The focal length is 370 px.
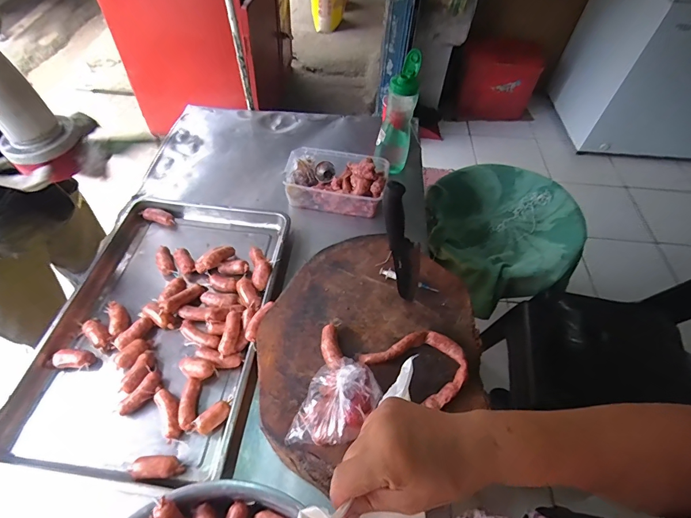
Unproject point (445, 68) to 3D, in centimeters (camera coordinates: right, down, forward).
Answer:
(57.9, -110.4, 217.0)

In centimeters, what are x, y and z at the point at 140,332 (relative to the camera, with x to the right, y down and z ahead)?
(-39.2, 14.0, 71.5)

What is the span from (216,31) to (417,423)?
6.432 feet

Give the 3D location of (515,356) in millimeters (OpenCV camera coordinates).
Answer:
(450, 258, 990)

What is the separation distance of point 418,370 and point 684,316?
74.6 cm

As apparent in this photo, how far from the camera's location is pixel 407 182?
3.434ft

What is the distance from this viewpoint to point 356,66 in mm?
2619

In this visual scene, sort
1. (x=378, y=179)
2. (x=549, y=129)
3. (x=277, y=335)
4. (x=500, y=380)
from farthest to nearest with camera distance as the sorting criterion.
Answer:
(x=549, y=129)
(x=500, y=380)
(x=378, y=179)
(x=277, y=335)

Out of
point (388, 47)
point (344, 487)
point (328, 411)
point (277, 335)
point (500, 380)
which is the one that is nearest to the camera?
point (344, 487)

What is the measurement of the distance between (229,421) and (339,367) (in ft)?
0.722

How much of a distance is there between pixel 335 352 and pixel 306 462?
0.526 feet

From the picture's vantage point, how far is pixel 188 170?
104.4 centimetres

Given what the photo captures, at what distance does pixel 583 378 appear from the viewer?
84.9 centimetres

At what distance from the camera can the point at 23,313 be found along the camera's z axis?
3.021 feet

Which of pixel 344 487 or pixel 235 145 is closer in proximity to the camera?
pixel 344 487

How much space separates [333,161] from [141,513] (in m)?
0.789

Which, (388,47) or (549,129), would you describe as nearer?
(388,47)

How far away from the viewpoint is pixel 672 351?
0.876m

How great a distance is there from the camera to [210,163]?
1065mm

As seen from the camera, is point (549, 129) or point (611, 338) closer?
point (611, 338)

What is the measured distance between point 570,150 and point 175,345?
7.914ft

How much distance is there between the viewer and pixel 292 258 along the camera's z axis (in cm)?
86.4

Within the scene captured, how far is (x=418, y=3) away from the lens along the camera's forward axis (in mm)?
1567
